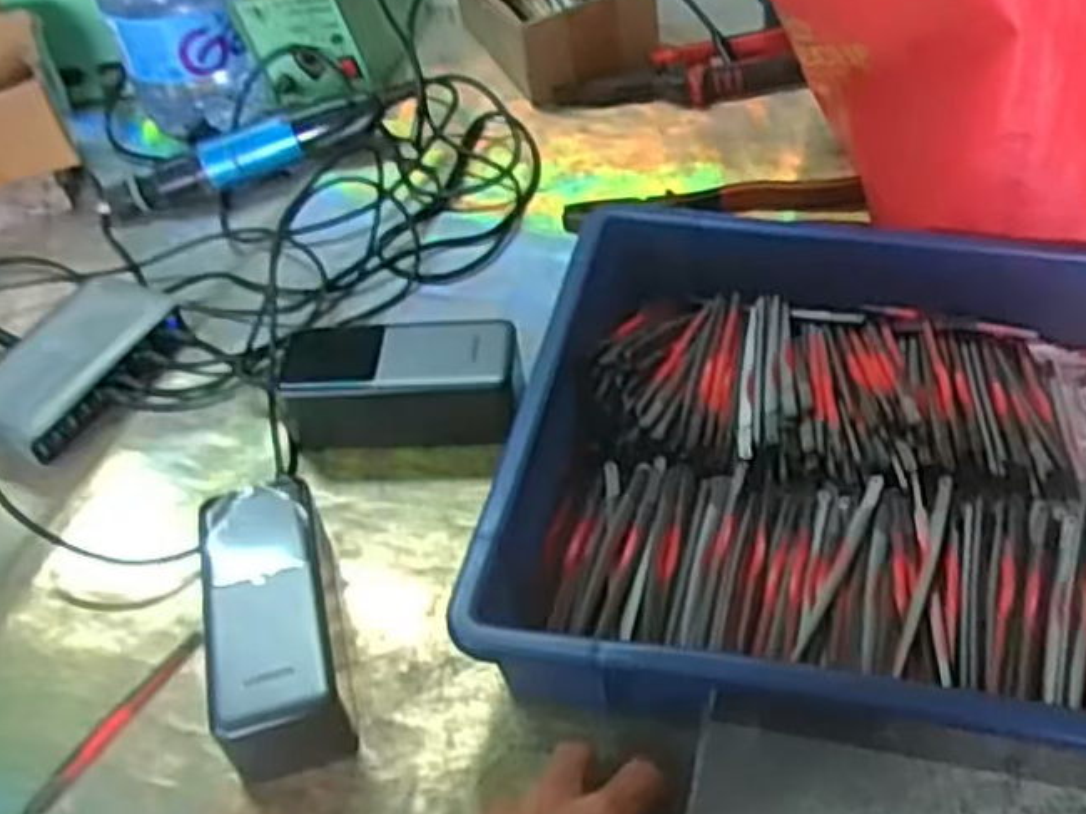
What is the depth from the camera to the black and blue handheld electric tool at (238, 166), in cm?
78.4
